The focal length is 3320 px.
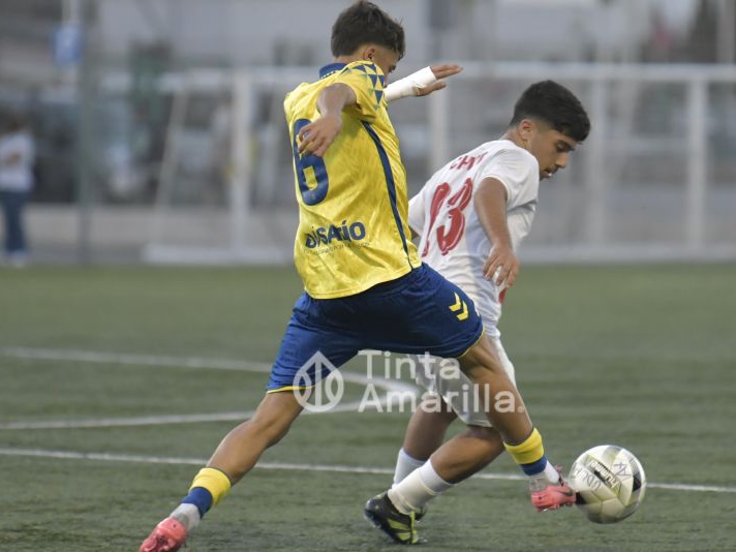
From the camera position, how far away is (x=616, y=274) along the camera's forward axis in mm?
46266

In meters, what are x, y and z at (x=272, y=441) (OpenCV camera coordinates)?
(-0.34, 0.59, 11.74)

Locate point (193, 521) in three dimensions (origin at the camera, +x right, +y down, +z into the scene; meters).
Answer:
(-0.59, 0.83, 11.22)

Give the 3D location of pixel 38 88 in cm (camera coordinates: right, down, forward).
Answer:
(-657, -374, 6622)

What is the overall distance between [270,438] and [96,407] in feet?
28.4

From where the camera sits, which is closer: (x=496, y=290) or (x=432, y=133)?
(x=496, y=290)

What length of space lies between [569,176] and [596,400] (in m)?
32.7

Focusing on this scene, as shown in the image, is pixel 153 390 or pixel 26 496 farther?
pixel 153 390

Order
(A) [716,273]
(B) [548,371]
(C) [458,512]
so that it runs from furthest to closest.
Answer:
(A) [716,273]
(B) [548,371]
(C) [458,512]

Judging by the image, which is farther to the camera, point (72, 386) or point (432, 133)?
point (432, 133)

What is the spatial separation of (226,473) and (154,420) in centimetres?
778

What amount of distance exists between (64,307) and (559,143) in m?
23.0

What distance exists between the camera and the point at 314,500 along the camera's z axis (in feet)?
47.2

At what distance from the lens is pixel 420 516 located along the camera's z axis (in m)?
13.1

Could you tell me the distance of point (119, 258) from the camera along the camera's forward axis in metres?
56.1

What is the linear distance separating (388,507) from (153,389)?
954 centimetres

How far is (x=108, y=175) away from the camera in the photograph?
68.8 meters

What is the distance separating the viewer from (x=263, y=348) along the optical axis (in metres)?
27.3

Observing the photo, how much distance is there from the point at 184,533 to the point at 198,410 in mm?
8965

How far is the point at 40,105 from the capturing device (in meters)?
66.5

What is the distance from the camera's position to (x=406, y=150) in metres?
52.6

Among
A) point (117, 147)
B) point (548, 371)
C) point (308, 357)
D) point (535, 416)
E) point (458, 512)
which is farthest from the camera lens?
point (117, 147)

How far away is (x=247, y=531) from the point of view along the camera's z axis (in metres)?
13.1
